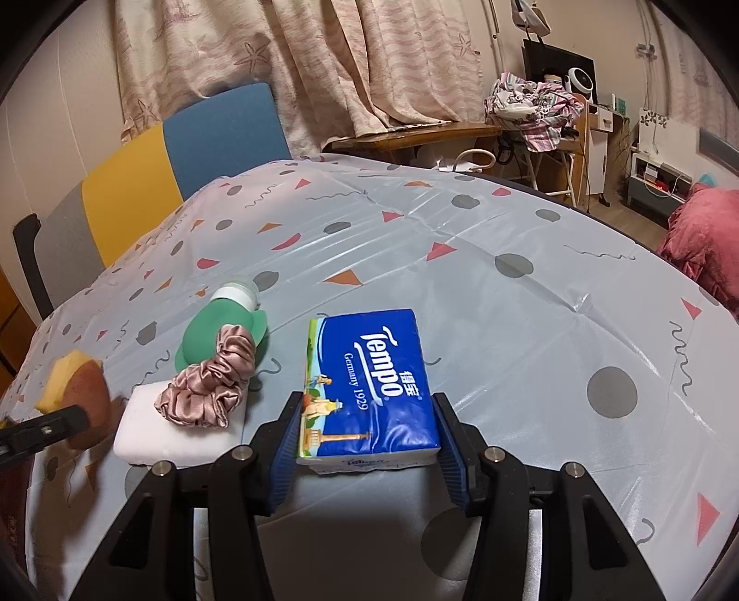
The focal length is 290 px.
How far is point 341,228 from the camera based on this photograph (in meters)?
0.30

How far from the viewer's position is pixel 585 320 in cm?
14.3

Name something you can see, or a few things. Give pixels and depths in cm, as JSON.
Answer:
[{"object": "scrunchie", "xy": [208, 384], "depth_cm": 11.8}, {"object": "Tempo tissue pack", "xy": [370, 384], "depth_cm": 11.0}]

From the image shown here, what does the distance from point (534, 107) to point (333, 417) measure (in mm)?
1491

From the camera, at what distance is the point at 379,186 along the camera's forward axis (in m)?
0.36

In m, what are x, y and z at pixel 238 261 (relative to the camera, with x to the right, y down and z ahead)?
(-0.146, -0.069, 0.292)

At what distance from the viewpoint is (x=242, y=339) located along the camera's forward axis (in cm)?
12.8

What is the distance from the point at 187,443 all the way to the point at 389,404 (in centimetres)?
10.8

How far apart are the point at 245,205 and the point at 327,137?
765 millimetres

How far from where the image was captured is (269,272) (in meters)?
0.26

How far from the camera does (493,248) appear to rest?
218 millimetres

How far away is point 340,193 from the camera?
365mm

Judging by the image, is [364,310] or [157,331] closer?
[364,310]

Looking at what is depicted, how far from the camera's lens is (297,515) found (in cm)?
9.9

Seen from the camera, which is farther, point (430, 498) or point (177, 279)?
point (177, 279)

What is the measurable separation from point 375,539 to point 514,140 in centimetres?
159.7

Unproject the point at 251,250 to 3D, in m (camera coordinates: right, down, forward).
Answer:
(-0.136, -0.085, 0.306)

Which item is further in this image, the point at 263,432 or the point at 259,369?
the point at 259,369
